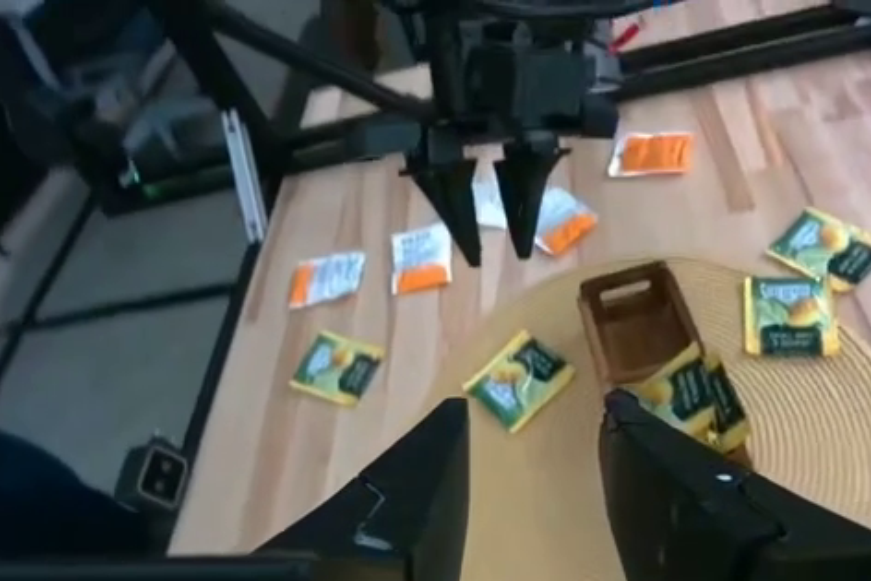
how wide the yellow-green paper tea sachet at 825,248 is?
about 0.074 meters
